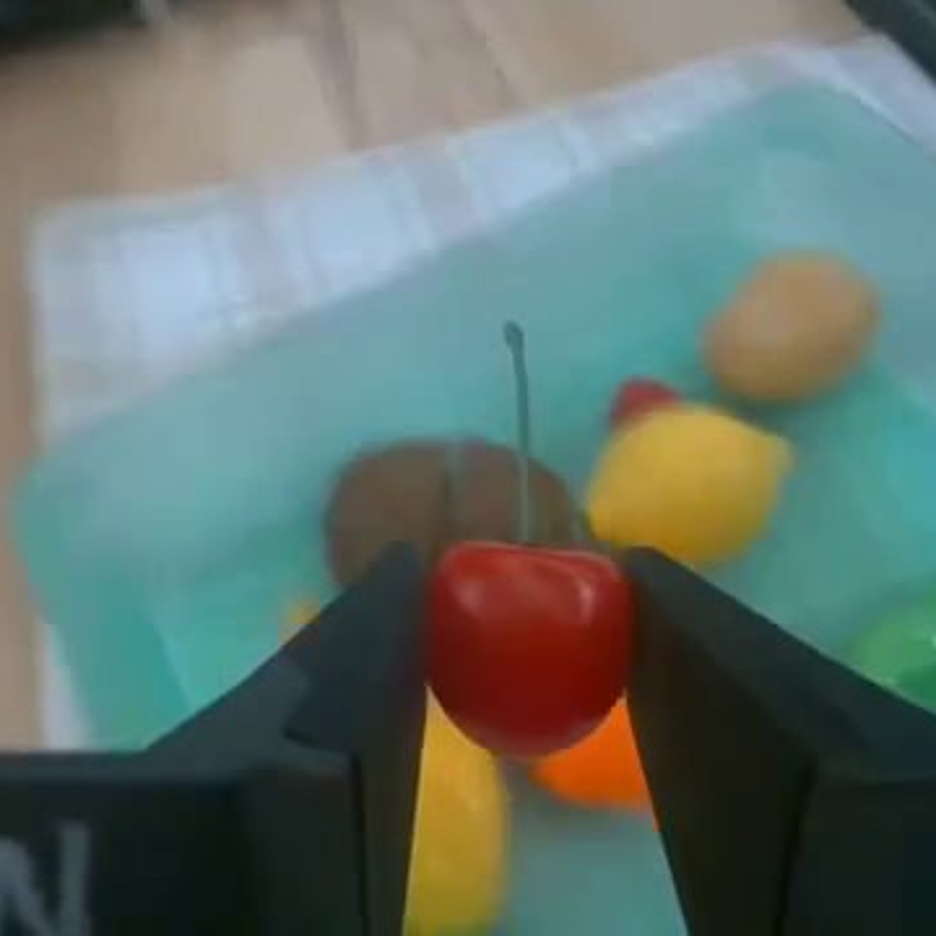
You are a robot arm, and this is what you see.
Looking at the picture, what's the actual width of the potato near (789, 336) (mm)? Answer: Around 47 mm across.
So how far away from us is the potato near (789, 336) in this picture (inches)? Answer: 9.4 in from the camera.
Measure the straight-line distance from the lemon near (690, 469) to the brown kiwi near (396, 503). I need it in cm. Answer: They're about 7.5 cm apart.
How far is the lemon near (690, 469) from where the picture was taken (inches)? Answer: The camera is 8.4 in from the lemon near (690, 469).
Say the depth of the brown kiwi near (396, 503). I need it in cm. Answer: Looks like 20.7 cm.
